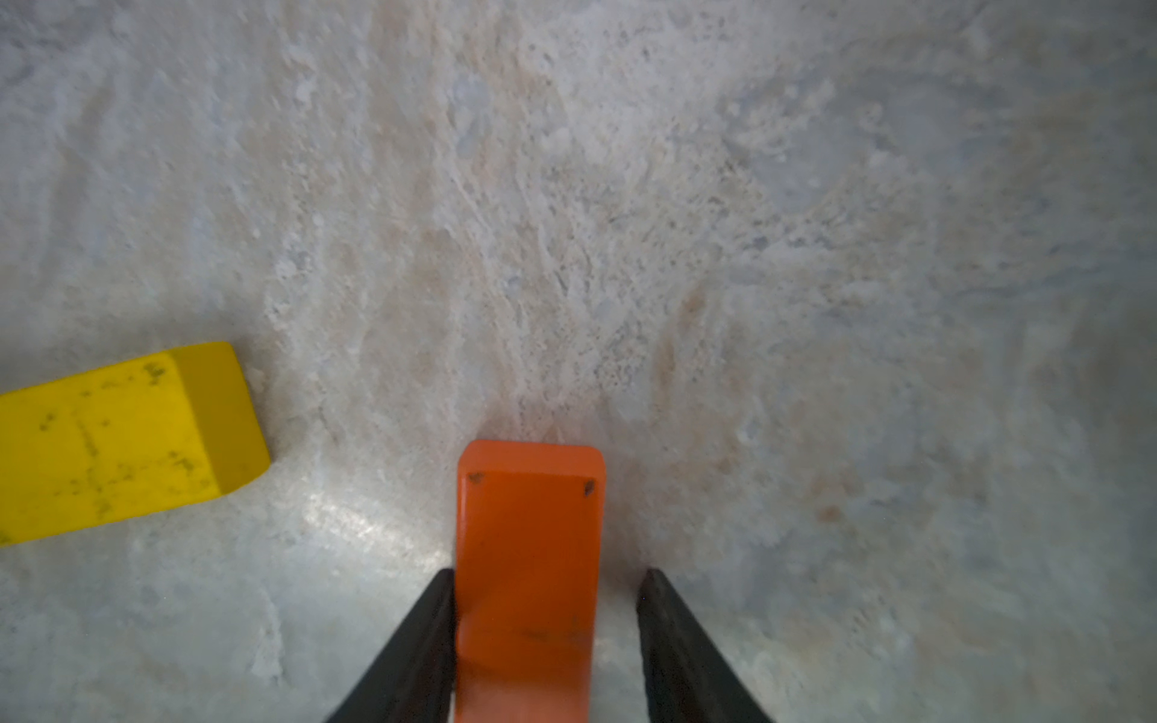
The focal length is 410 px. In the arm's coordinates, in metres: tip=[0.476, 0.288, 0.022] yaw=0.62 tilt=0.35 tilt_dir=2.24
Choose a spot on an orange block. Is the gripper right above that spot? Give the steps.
Orange block: at (532, 490)
Where the gripper would land: (555, 592)
Error right in the image ≈ -0.005 m
Error up in the image ≈ 0.029 m
Image right, in the arm's axes = (cos(yaw), sin(yaw)) = (cos(0.62), sin(0.62)) = (0.814, 0.581)
Image up, in the arm's axes = (-sin(yaw), cos(yaw)) = (-0.581, 0.814)
Move = error right × image right + error up × image up = -0.005 × (0.814, 0.581) + 0.029 × (-0.581, 0.814) = (-0.021, 0.021) m
Target = tip + move = (0.476, 0.288) + (-0.021, 0.021) = (0.455, 0.309) m
Length of the move = √((-0.021)² + 0.021²) = 0.030 m
Lined up (within 0.02 m)? 0.030 ≥ 0.02, so no
